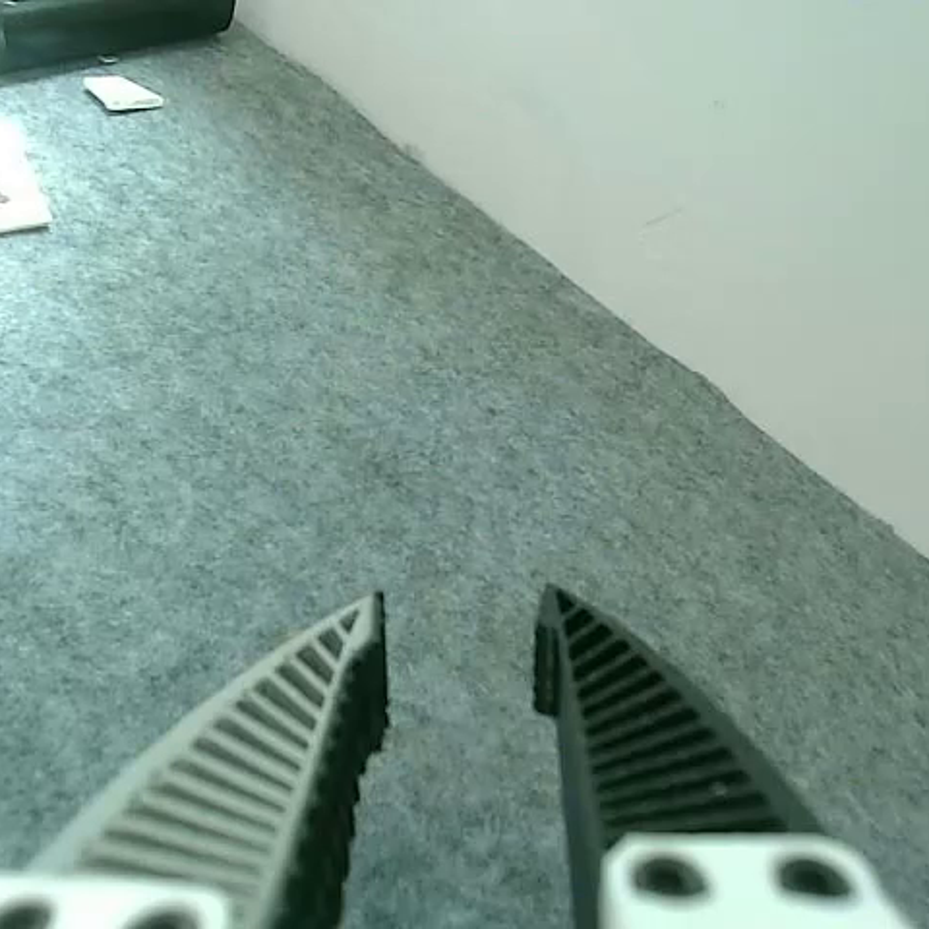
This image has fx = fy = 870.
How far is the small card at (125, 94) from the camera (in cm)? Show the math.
True size ≈ 2.9 cm
Opposite edges: (89, 94), (155, 94)
Apparent size = 155 − 89 = 66 px
Distance = focal length × true size / apparent size = 870 × 2.9 / 66 = 38.2 cm
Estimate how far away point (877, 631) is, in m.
0.36
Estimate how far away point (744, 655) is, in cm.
32.0
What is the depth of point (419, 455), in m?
0.32
